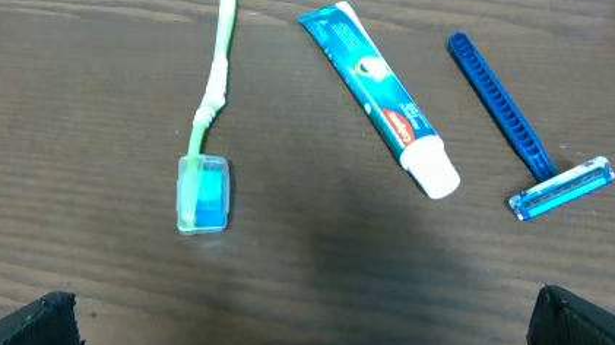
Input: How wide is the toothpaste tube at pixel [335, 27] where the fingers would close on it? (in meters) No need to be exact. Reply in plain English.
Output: The toothpaste tube at pixel [335, 27] has a width of 0.02m.
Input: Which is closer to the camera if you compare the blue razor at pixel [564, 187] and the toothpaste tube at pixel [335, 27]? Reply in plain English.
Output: When the blue razor at pixel [564, 187] and the toothpaste tube at pixel [335, 27] are compared by distance to the camera, the closer is the blue razor.
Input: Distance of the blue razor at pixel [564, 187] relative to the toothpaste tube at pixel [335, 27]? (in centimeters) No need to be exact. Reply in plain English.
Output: The distance from the toothpaste tube at pixel [335, 27] to the blue razor at pixel [564, 187] is 14cm.
